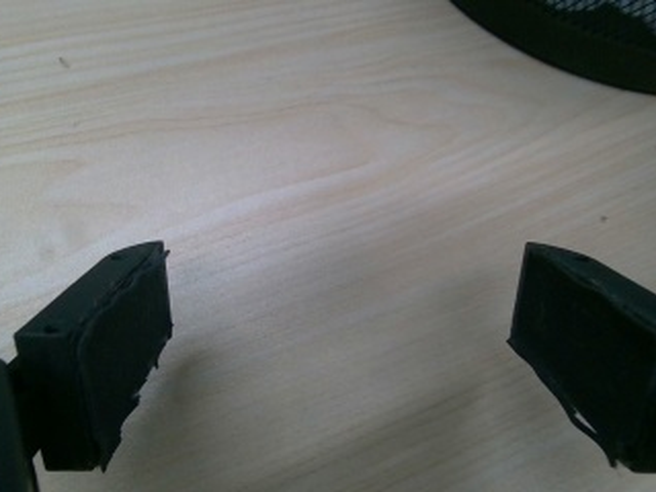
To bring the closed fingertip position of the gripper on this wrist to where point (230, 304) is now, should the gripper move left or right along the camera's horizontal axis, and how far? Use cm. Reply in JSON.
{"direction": "left", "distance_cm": 3.0}

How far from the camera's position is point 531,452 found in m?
0.11

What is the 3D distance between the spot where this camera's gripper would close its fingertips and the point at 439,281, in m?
0.03

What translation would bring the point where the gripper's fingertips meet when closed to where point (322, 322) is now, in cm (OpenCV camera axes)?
(-0.5, 1.3, 0.4)

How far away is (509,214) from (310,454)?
9.2 centimetres

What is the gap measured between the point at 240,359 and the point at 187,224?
0.04m

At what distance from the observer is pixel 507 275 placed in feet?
0.43

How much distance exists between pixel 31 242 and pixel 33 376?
72 mm

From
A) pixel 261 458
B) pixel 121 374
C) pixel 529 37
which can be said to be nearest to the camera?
pixel 121 374

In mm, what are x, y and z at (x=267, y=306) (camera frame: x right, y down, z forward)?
(-16, 16, 118)

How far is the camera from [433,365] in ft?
0.38

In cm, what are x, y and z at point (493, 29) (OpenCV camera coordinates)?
(6.5, -8.5, 17.8)

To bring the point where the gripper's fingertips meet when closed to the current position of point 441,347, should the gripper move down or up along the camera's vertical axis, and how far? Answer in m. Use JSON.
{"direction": "down", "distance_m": 0.019}

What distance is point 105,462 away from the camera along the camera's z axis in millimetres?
67

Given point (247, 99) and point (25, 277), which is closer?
point (25, 277)

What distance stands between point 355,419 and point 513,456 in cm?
3.9

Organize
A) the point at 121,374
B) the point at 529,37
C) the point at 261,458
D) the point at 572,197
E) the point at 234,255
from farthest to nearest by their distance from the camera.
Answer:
the point at 529,37
the point at 572,197
the point at 234,255
the point at 261,458
the point at 121,374

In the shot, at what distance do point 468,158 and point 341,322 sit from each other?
72 mm

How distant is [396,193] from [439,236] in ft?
0.06

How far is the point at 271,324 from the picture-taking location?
0.382 feet

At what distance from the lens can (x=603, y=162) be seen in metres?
0.15

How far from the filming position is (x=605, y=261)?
13.7cm

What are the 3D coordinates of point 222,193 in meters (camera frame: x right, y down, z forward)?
(-0.032, -0.016, 0.132)

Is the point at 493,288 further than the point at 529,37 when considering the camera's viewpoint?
No

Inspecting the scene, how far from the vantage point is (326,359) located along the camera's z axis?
114mm

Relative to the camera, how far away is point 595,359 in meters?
0.08

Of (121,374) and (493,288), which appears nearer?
(121,374)
